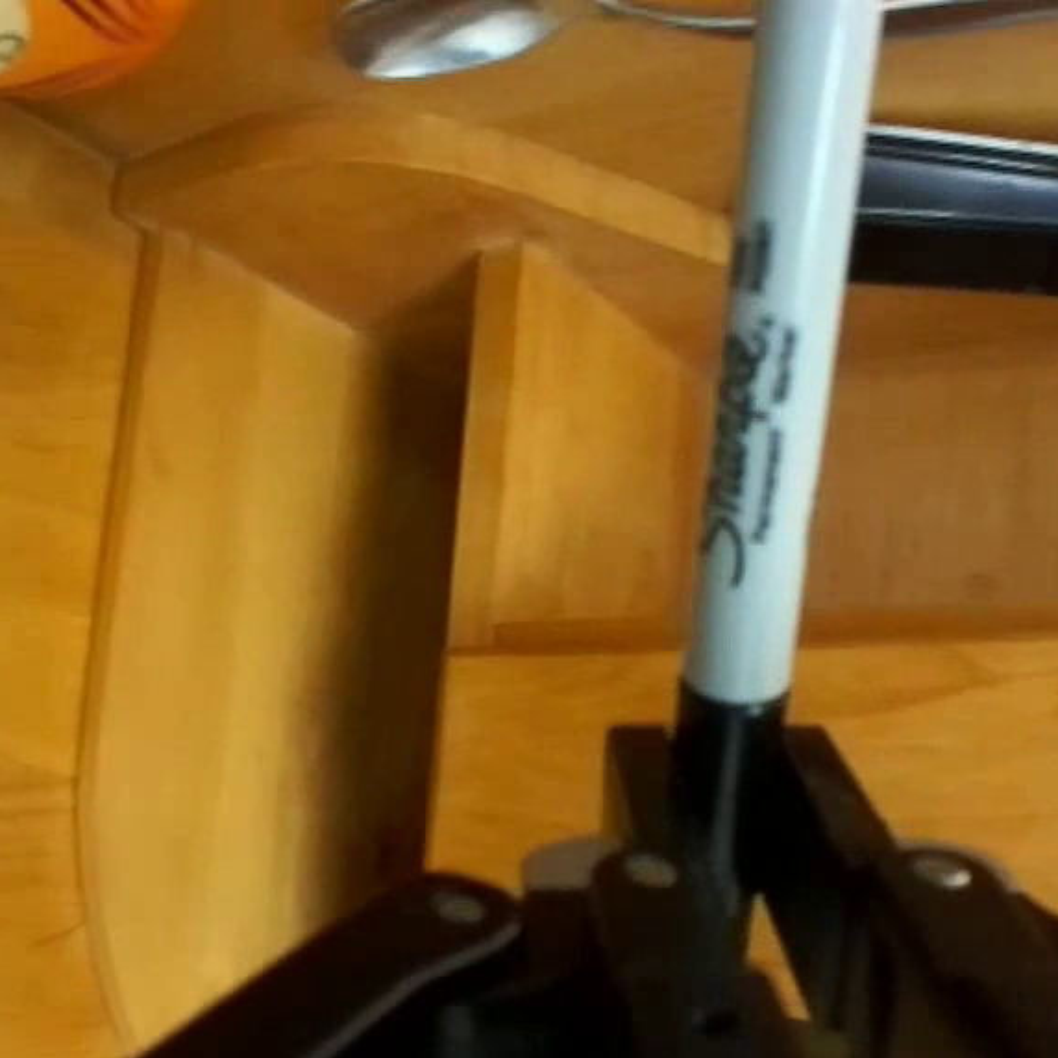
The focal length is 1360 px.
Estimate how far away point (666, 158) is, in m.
0.40
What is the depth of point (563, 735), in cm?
37.4
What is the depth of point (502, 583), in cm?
42.8
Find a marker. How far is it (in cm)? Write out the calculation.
Pixel: (755, 598)
Endpoints: (712, 447), (820, 460)
Apparent size = sqrt((820 - 712)^2 + (460 - 447)^2) = 109 px
Physical size ≈ 1.1 cm
Depth = focal length * physical size / apparent size = 1360 * 1.1 / 109 = 13.7 cm
